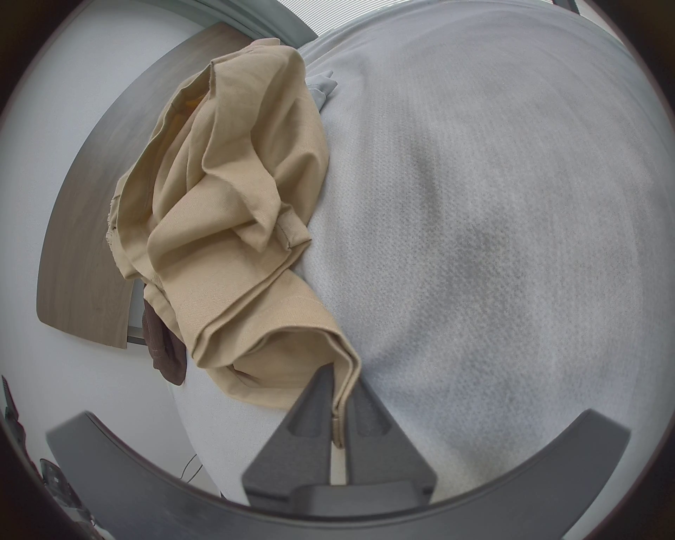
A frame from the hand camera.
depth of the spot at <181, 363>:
155 mm.
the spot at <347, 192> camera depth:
93 mm.
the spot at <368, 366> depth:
83 mm.
